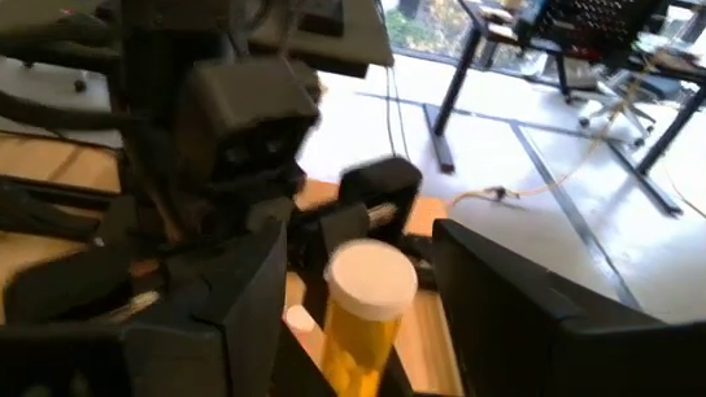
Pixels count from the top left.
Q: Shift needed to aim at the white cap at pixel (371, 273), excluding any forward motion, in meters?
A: 0.003 meters to the right, then 0.018 meters down
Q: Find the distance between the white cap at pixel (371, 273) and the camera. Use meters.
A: approximately 0.124 meters
